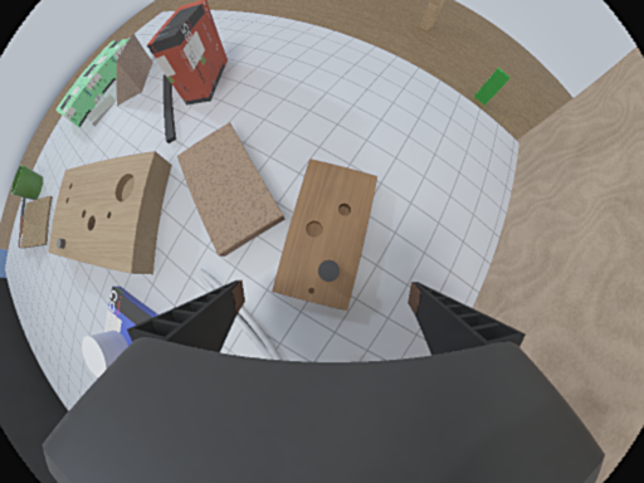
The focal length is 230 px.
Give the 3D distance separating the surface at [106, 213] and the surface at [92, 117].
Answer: 0.23 m
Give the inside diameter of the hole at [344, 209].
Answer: 0.01 m
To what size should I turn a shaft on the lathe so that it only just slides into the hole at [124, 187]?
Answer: 0.03 m
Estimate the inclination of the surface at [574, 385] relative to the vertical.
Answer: 0 degrees
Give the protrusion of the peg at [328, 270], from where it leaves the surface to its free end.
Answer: 0.01 m
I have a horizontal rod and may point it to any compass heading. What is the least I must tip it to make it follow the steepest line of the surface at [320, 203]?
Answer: 0 degrees
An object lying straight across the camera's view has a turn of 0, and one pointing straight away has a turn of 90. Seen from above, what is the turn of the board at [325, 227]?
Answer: 76 degrees
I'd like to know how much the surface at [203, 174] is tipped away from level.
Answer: 0 degrees
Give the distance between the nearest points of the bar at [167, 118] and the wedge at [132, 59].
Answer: 0.04 m
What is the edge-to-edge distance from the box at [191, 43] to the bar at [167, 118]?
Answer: 0.02 m
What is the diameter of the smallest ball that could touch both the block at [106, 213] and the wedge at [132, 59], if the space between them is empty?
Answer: 0.12 m
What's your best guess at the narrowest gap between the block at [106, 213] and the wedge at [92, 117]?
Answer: 0.09 m
